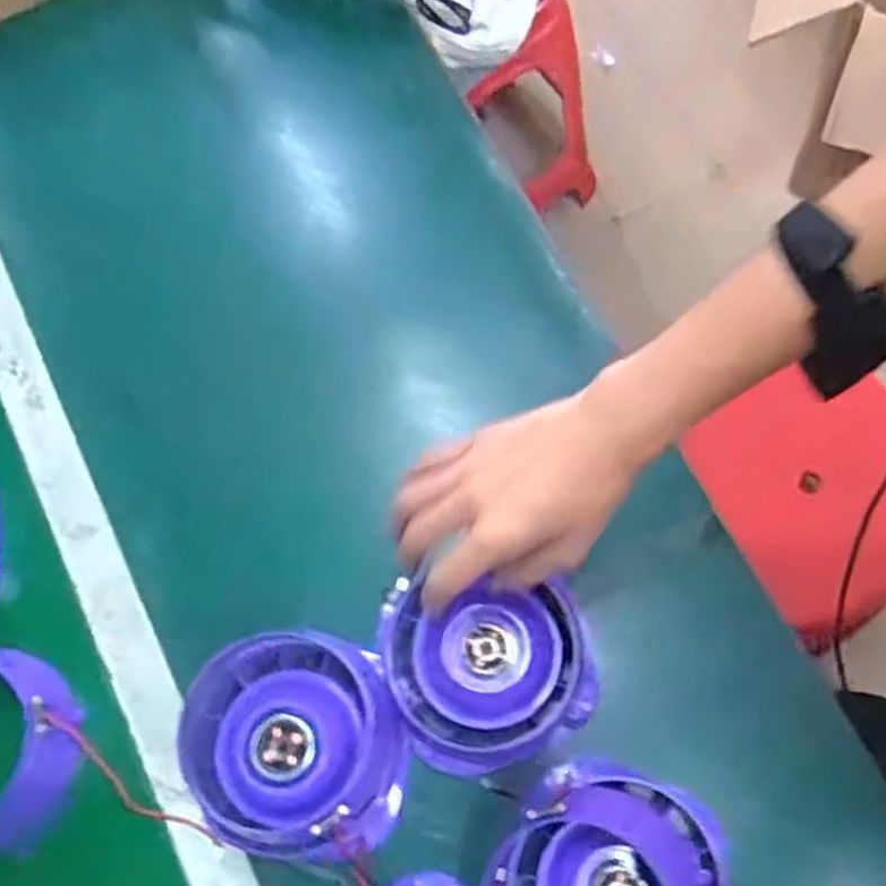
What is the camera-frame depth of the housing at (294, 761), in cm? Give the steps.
Opposite edges: (176, 746), (409, 746)
Physical span parallel to the image plane ≈ 15.0 cm
Apparent span = 409 - 176 = 233 px
Focal length ≈ 900 px
Depth = focal length * physical span / apparent span = 900 * 15.0 / 233 = 57.9 cm
